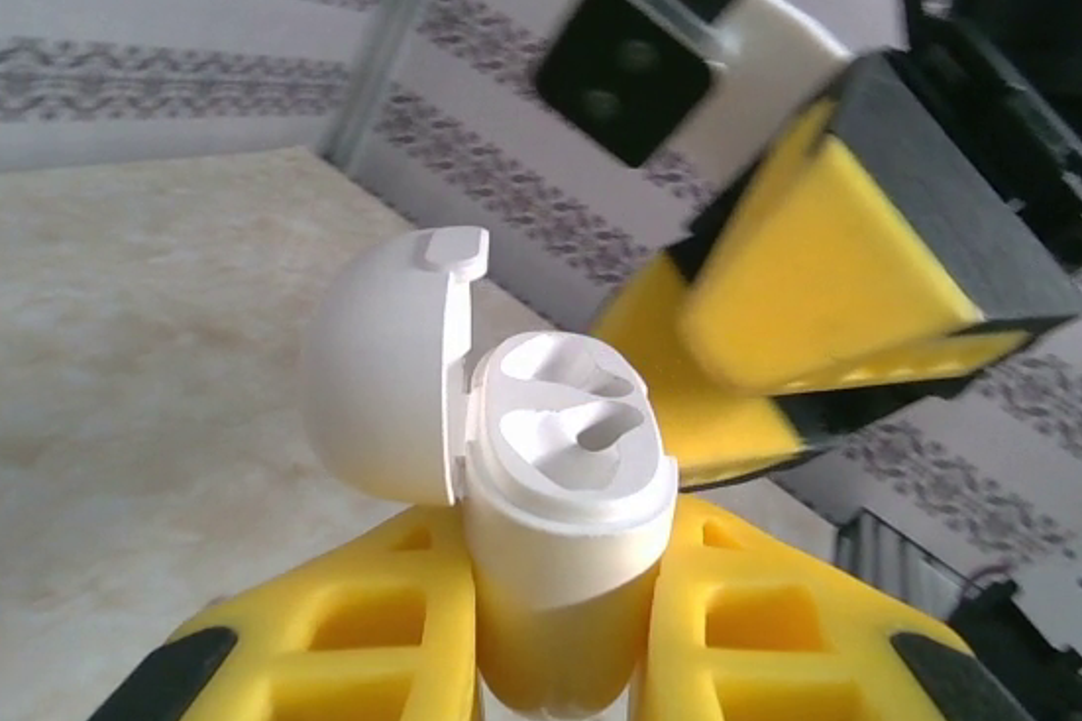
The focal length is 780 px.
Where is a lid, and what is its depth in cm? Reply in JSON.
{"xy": [385, 346], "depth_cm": 6.9}
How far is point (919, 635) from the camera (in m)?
0.064
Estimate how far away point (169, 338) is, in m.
0.521
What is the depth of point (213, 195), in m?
0.707
